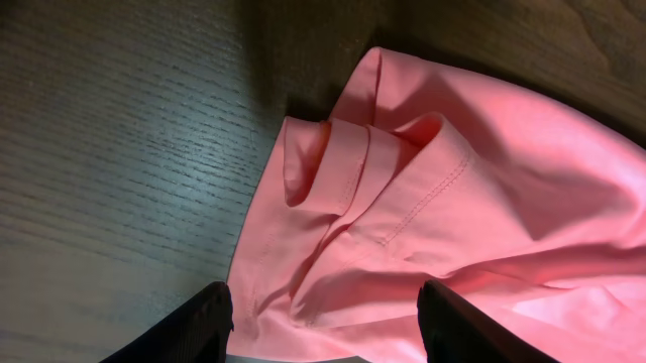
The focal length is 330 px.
side shift to align with the pink cloth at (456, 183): 6 cm right
distance from camera to the pink cloth: 14 cm
gripper line to the pink cloth, vertical (wrist cam): 1 cm up
